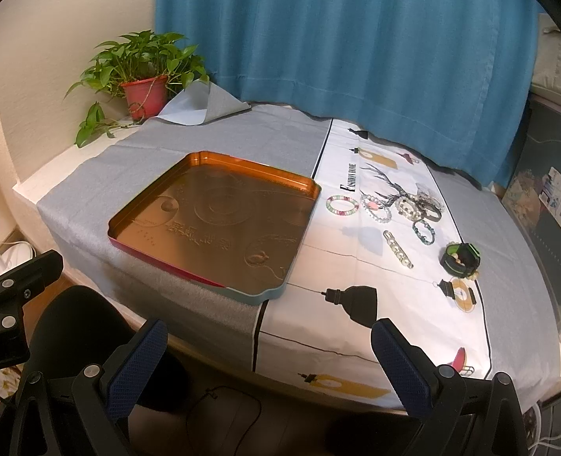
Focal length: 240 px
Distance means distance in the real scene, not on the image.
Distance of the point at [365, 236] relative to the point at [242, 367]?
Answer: 0.281 m
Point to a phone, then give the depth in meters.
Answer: I can't answer that: there isn't a phone in the photo.
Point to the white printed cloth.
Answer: [404, 306]
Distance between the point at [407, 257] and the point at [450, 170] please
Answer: 0.589 m
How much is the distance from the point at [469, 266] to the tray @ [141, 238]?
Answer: 0.487 m
